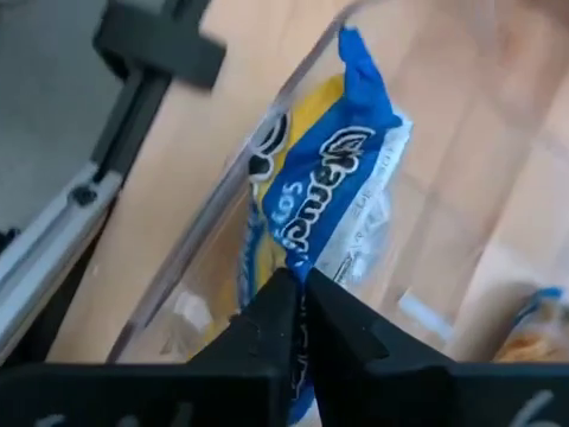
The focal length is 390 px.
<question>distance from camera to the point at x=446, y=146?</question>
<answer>22 centimeters</answer>
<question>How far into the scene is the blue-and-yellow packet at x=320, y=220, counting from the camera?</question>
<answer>11 centimeters</answer>
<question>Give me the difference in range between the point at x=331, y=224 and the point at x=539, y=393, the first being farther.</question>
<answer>7 centimeters</answer>
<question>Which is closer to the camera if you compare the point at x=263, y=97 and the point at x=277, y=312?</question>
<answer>The point at x=277, y=312</answer>
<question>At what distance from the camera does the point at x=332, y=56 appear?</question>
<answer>20 centimeters</answer>
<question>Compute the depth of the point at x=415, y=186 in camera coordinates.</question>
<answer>22 centimeters</answer>
